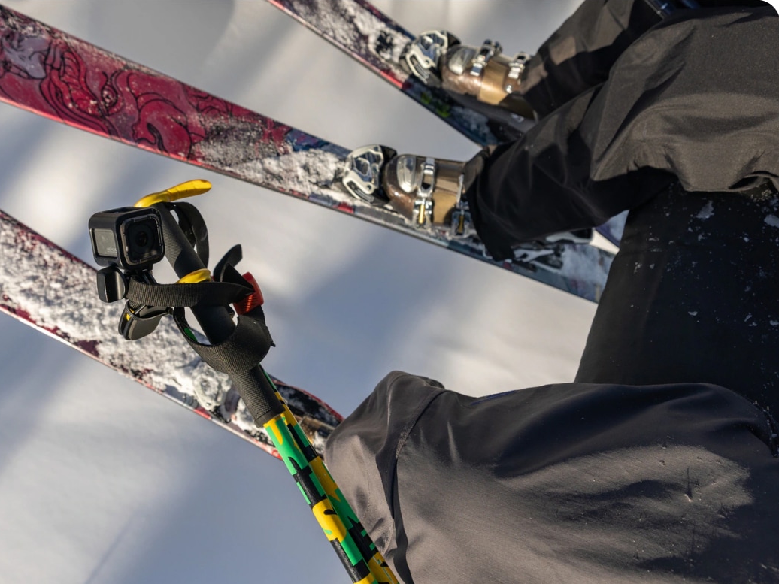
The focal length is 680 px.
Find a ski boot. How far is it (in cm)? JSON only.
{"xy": [437, 201], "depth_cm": 92.2}
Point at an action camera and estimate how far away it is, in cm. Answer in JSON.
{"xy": [127, 238], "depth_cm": 58.6}
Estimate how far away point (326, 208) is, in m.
1.018
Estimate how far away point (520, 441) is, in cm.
50.4
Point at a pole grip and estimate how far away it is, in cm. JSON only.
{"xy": [219, 323], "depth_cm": 61.3}
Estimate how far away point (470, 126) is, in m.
1.063
